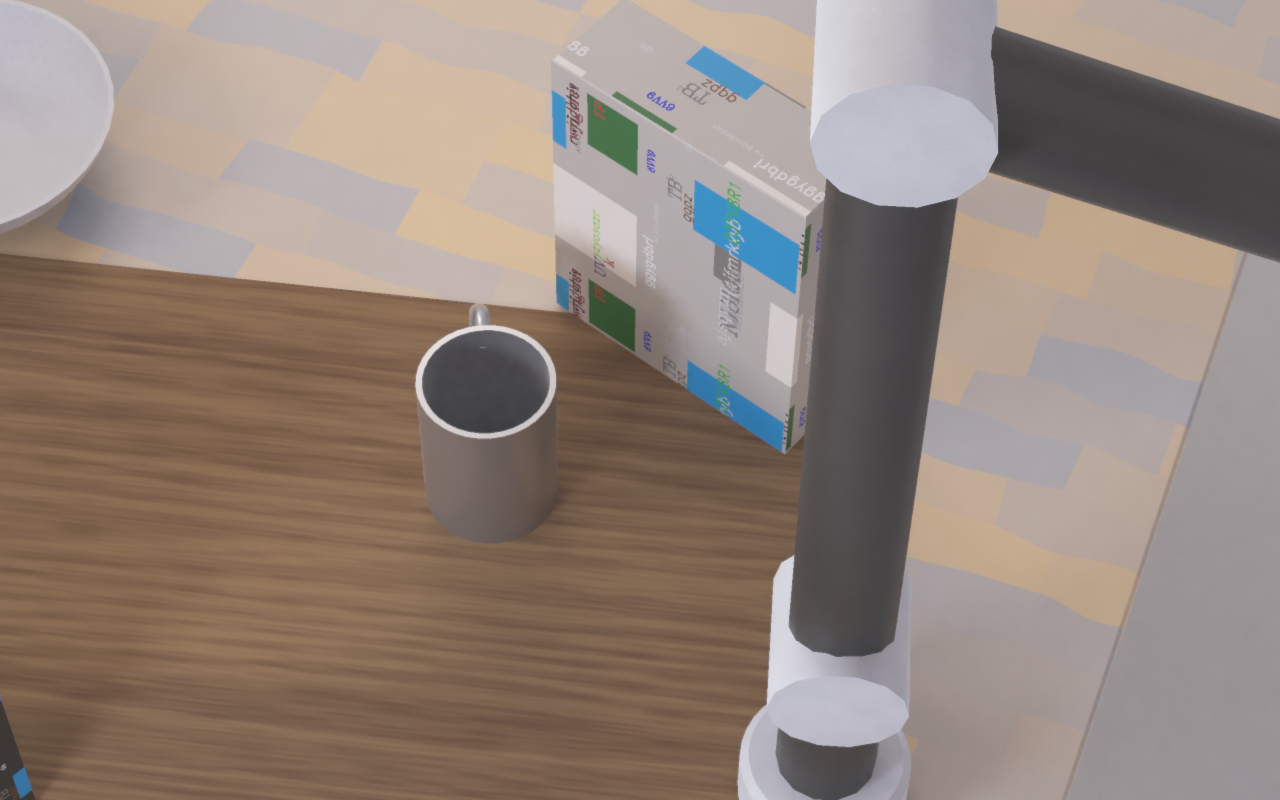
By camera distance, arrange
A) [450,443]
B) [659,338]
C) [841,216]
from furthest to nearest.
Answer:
[659,338]
[450,443]
[841,216]

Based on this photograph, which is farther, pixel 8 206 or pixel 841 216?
pixel 8 206

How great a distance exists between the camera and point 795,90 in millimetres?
1622

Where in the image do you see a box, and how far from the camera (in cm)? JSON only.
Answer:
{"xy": [688, 216], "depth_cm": 138.3}

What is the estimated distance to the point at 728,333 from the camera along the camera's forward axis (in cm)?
143.0

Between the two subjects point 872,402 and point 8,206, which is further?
point 8,206

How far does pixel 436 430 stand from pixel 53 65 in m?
0.38

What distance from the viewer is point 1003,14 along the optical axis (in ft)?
5.44

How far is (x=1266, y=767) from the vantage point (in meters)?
2.11

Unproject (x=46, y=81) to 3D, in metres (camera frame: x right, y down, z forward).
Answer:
(-0.334, -0.179, 1.597)

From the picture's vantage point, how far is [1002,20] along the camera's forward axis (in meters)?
1.66

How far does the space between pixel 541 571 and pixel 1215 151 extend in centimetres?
55.9

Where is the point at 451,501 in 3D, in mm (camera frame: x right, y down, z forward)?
(-94, 51, 1416)

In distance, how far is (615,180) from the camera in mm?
1406

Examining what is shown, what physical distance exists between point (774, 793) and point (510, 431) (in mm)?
214

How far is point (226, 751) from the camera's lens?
136.6 centimetres

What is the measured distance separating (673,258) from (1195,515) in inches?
37.03

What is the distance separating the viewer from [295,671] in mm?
1393
